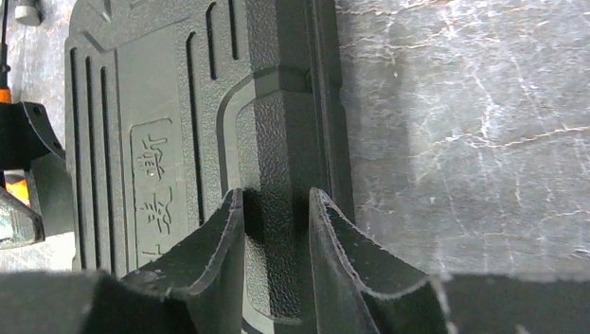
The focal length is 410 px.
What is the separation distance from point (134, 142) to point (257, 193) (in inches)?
2.93

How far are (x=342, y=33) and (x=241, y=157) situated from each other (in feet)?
0.291

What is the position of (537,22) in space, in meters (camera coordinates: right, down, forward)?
(0.091, -0.055, 0.153)

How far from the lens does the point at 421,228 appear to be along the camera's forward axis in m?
0.180

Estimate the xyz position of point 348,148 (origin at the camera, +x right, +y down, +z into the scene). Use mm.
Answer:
(23, -8, 181)

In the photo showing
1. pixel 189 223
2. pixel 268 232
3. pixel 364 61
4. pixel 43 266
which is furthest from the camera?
pixel 43 266

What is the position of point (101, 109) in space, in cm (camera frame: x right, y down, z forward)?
(-9.5, -2.8, 19.7)

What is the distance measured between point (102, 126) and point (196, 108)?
0.214 ft

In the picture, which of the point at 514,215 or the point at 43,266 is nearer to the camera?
the point at 514,215

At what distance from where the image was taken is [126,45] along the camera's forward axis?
7.34 inches

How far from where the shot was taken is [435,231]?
17.7 cm

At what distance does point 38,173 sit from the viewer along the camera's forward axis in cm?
28.4

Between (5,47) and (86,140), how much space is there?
25.4 centimetres

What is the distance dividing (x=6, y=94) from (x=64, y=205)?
0.603 ft

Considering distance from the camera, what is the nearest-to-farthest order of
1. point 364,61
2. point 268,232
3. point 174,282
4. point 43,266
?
point 174,282, point 268,232, point 364,61, point 43,266

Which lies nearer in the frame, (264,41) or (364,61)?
(264,41)

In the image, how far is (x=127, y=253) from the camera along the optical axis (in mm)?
187

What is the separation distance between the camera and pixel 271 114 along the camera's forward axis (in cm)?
14.5

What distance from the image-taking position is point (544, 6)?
0.152 m

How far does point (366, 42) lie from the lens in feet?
0.624

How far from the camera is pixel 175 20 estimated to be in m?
0.168

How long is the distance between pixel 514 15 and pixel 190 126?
5.26 inches

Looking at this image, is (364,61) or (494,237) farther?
(364,61)
